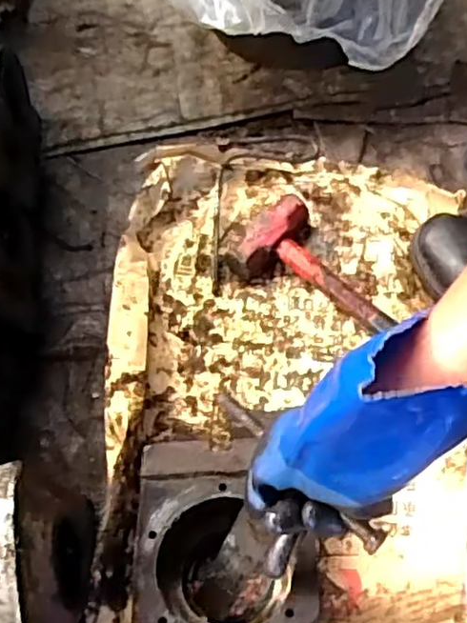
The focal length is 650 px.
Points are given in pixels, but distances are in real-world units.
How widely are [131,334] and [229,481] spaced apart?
7.53 inches

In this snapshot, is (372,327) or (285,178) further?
(285,178)

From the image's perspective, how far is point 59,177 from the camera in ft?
2.69

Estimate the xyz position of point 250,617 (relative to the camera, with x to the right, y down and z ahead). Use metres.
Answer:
(0.015, 0.281, 0.563)

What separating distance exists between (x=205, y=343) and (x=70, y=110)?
0.35 meters

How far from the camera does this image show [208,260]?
750 mm

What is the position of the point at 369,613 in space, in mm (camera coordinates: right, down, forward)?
(123, 274, 549)

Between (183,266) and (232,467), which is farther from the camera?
(183,266)

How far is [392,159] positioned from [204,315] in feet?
1.00

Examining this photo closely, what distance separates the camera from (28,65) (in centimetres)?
87.6

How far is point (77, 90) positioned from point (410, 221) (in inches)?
17.38

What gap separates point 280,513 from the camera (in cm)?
40.3

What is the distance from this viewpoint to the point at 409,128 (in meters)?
0.82

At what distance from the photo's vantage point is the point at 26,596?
1.478 feet

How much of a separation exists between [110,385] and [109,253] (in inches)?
7.10

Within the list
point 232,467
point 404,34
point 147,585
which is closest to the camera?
point 147,585

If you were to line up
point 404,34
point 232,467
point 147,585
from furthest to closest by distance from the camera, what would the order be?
1. point 404,34
2. point 232,467
3. point 147,585

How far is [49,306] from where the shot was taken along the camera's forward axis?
2.439 feet

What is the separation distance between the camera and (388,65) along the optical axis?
2.485ft

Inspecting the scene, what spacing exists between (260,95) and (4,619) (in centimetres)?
65.7

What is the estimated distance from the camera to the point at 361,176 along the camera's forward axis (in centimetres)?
76.7

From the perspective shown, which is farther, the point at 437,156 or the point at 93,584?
the point at 437,156

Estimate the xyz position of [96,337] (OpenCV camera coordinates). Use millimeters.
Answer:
(-148, 32, 721)
